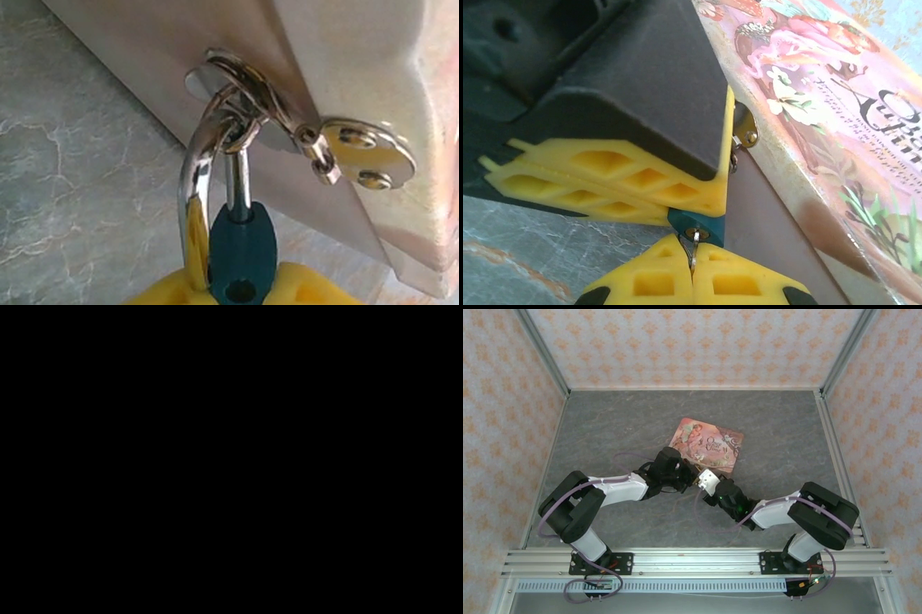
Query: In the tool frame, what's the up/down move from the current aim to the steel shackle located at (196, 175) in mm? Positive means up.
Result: 26
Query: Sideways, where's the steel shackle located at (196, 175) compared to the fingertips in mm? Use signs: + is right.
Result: -7
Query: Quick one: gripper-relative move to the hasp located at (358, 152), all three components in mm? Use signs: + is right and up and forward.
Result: (16, 33, -4)
